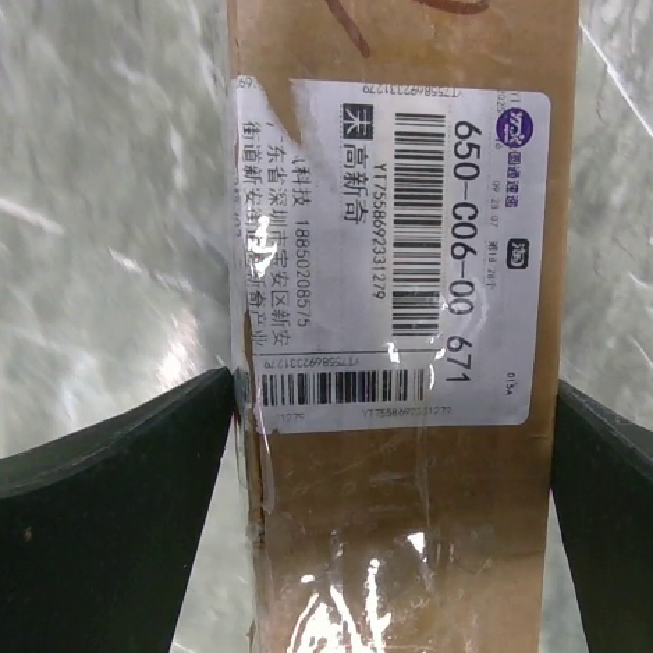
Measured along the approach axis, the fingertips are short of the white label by 7 mm.
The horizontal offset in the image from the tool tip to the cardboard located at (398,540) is 4 mm to the right.
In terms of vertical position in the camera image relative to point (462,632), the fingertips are further up.
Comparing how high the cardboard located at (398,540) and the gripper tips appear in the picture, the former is lower.
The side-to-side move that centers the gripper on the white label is 2 mm to the right.
